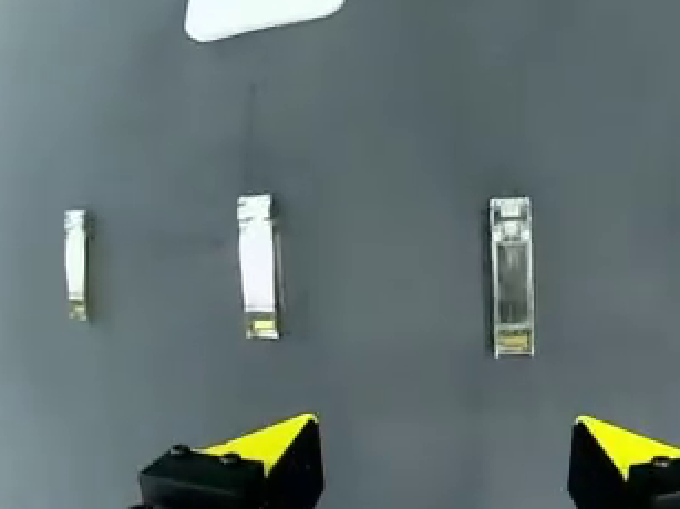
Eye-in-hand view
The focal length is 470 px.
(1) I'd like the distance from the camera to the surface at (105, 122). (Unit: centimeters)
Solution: 22.7 cm
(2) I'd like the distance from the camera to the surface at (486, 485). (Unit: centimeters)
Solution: 16.4 cm
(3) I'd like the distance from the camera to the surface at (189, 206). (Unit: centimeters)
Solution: 20.6 cm
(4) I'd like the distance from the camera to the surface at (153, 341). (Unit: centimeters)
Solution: 21.3 cm
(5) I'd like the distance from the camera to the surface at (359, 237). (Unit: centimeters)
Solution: 18.0 cm
